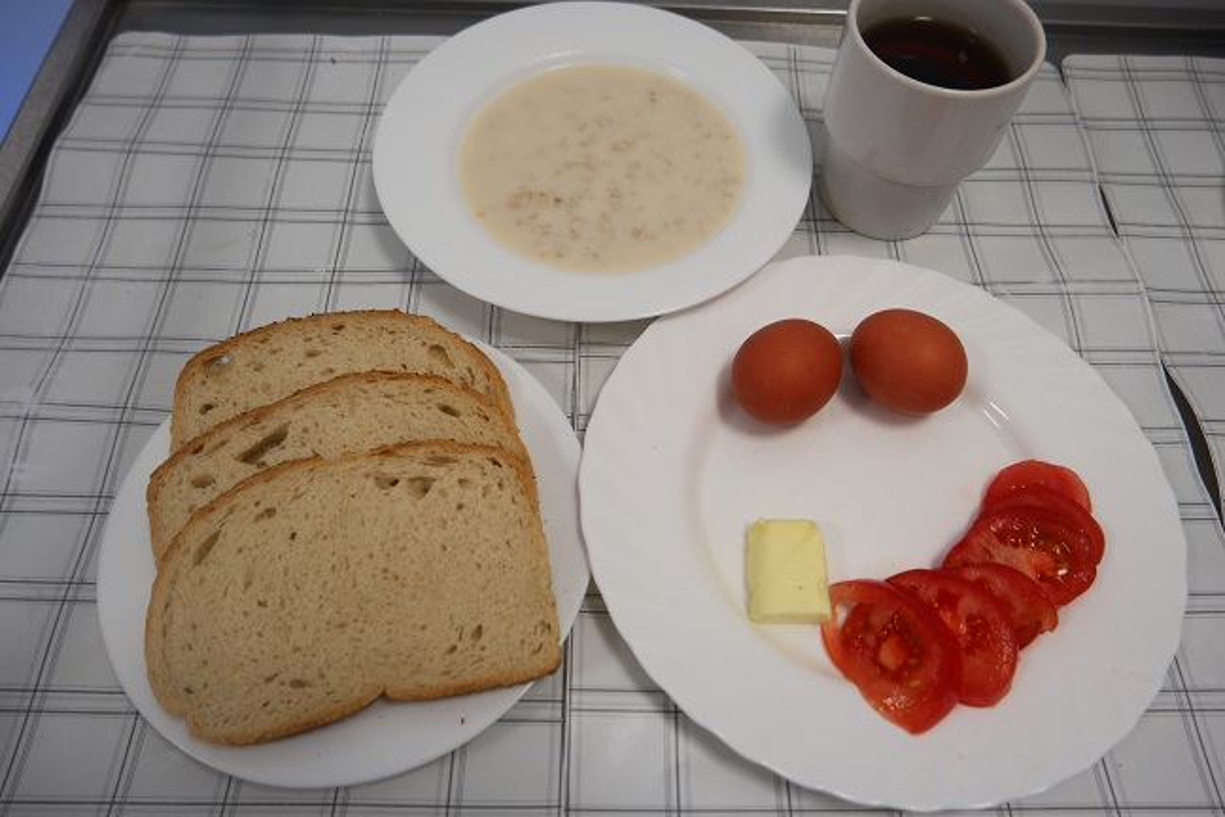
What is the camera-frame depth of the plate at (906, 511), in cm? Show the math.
Edges: (581, 530), (1182, 530)
True size parallel to the image plane ≈ 25.9 cm
Apparent size = 1182 − 581 = 601 px
Focal length ≈ 820 px
Distance = focal length × true size / apparent size = 820 × 25.9 / 601 = 35.3 cm
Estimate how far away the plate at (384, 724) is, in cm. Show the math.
Edges: (95, 573), (589, 570)
True size parallel to the image plane ≈ 20.6 cm
Apparent size = √((589 − 95)² + (573 − 570)²) = 494 px
Distance = focal length × true size / apparent size = 820 × 20.6 / 494 = 34.2 cm
